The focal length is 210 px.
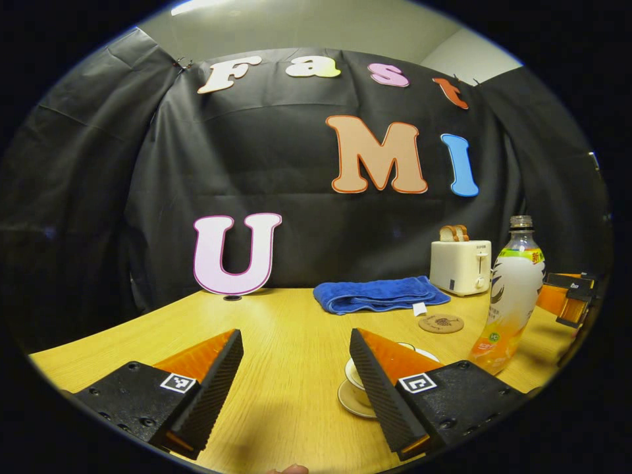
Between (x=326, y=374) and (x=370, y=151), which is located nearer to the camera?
(x=326, y=374)

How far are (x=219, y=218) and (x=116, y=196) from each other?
0.406 meters

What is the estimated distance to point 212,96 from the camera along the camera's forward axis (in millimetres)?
666

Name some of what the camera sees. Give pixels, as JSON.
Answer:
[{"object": "teacup", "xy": [356, 382]}]

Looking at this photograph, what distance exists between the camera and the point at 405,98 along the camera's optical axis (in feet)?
2.276

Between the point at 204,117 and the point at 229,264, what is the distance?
0.704 meters

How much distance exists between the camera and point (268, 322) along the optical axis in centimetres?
39.6

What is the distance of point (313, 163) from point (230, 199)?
1.049ft

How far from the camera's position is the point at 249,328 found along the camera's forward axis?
35.7cm

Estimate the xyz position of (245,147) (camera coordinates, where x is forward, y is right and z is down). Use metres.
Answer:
(0.676, -0.249, -0.376)

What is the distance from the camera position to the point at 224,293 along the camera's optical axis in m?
0.593

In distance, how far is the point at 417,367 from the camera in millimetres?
80

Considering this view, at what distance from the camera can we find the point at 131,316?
19.79 inches

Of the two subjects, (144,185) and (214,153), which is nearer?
(144,185)

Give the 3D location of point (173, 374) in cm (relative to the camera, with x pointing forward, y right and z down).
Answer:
(5.5, -5.9, 6.7)

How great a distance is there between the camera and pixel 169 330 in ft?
0.956

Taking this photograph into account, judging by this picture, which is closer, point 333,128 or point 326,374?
point 326,374

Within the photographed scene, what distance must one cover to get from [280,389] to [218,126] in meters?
0.922
